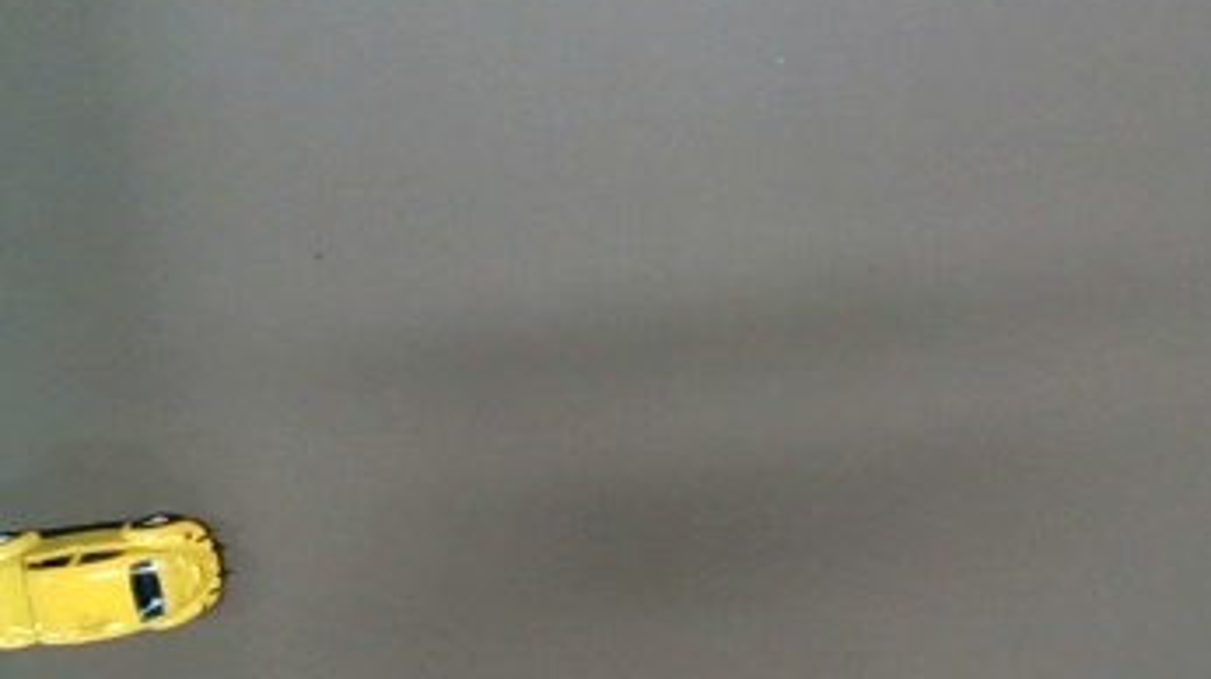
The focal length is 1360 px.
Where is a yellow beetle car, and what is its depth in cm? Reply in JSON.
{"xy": [92, 582], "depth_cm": 55.9}
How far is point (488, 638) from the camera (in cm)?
59.8
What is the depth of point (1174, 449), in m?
0.581
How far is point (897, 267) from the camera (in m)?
0.563
